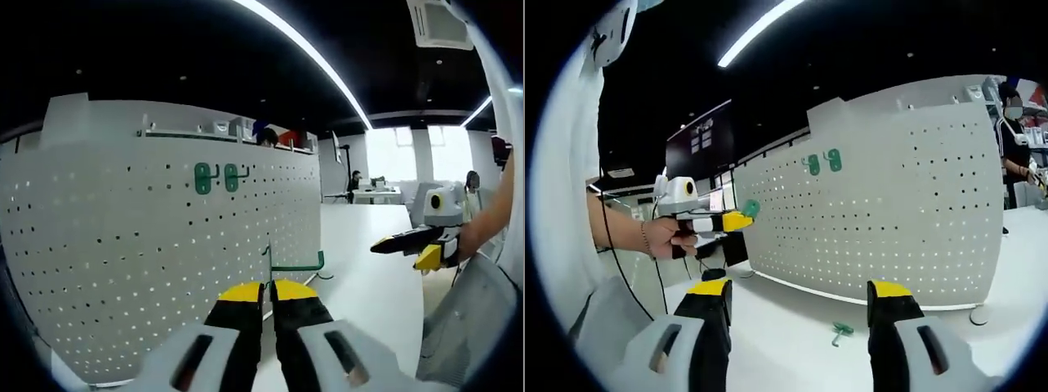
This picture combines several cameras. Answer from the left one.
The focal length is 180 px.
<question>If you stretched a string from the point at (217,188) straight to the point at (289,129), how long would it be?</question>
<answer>488.3 cm.</answer>
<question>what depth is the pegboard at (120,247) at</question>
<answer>15.2 cm.</answer>
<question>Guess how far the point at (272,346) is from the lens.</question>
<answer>24.6 cm.</answer>
